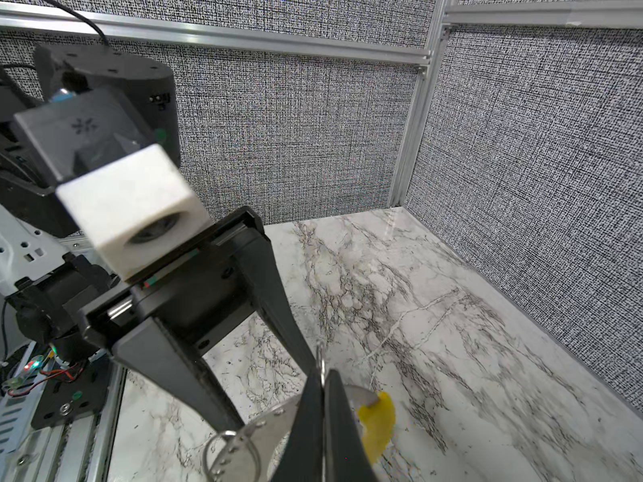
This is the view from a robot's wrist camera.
> Now determine: the point at (174, 188) or the point at (511, 358), which is farther from the camera? Return JSON.
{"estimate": "point at (511, 358)"}
> Distance, the point at (482, 383) to the point at (511, 358)? (in centimeters) Return JSON.
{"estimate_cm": 9}
> the point at (206, 382) vs the point at (418, 53), which is further away
Return JSON.
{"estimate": "point at (418, 53)"}
> Depth to the point at (482, 383), please. (in centimeters) Return JSON.
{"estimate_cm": 43}
